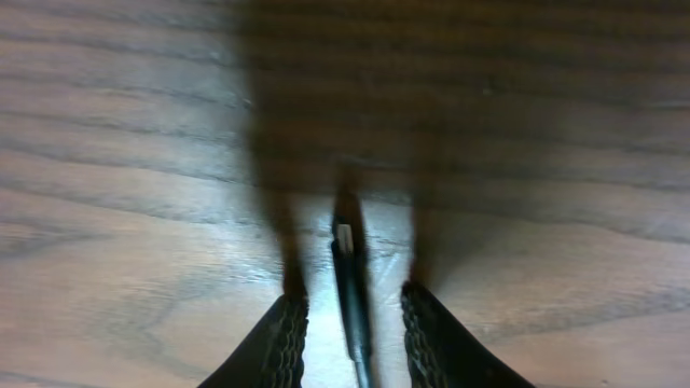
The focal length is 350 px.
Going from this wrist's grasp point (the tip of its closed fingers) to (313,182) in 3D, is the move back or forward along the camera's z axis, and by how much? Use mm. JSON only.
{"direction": "back", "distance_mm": 18}

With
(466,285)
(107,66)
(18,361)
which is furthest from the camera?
(18,361)

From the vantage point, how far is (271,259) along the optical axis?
0.289 ft

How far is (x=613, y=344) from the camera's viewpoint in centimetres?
10.1

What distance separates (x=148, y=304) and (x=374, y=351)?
6.8 cm

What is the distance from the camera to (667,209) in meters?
0.08

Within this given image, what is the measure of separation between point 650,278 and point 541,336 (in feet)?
0.10

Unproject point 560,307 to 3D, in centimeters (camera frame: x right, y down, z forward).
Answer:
(5.9, 3.1, 9.4)

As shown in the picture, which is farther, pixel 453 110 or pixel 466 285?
pixel 466 285

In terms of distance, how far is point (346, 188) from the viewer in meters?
0.08

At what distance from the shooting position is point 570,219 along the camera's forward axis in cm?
7.9

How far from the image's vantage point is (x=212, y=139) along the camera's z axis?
72 millimetres

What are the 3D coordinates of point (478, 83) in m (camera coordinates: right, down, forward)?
(0.025, -0.020, 0.064)

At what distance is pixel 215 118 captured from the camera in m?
0.07

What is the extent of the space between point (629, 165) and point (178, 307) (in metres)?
0.12

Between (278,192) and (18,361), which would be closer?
(278,192)

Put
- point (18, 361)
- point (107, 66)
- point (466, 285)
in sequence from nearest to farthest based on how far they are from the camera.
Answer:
point (107, 66)
point (466, 285)
point (18, 361)

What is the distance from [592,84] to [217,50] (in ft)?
0.23

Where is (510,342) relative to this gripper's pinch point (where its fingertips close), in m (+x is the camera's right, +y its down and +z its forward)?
(0.050, 0.009, 0.007)

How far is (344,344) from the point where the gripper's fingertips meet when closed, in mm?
15

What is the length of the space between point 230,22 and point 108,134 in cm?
3.6

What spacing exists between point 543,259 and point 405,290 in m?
0.04

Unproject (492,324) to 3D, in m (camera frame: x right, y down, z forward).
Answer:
(0.043, 0.038, 0.098)

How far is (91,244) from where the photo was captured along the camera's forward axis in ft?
0.29

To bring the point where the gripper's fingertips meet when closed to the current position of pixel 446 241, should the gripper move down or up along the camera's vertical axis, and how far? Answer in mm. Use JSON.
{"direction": "up", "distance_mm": 23}

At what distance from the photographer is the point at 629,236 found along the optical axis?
0.265 ft

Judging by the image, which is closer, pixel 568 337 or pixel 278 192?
pixel 278 192
